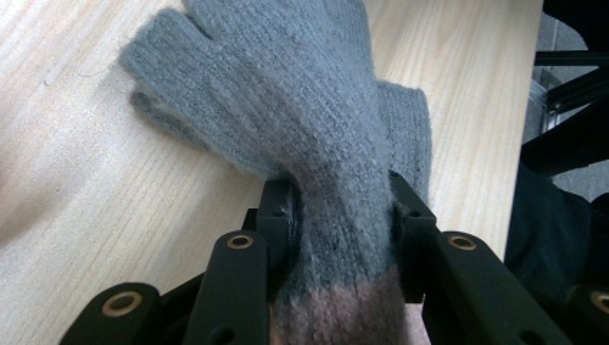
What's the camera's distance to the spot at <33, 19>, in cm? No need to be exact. The camera is 10 cm from the spot at <33, 19>.
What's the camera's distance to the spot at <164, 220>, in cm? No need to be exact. The camera is 10 cm from the spot at <164, 220>.
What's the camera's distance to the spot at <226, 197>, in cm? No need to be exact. The camera is 11 cm from the spot at <226, 197>.
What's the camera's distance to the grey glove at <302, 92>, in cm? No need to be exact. The camera is 8 cm from the grey glove at <302, 92>.
